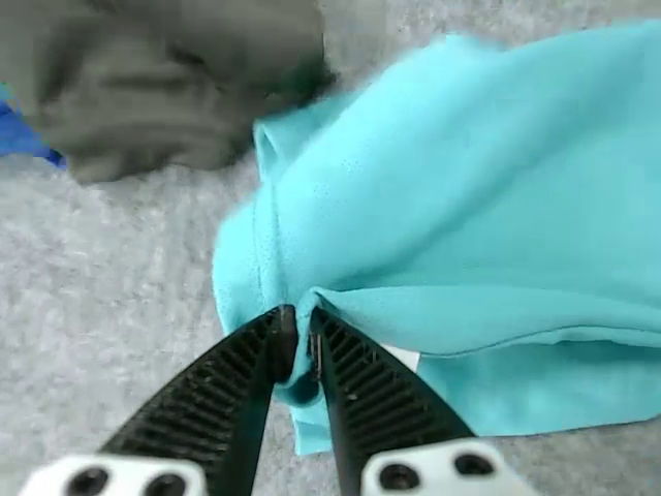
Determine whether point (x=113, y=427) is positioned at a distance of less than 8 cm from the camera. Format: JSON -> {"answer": false}
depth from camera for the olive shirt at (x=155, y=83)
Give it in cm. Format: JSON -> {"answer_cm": 15.4}
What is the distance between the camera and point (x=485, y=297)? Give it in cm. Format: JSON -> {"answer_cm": 14.3}
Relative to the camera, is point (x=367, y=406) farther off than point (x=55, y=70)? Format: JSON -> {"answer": false}
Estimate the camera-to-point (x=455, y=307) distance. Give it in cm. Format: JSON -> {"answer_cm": 14.2}
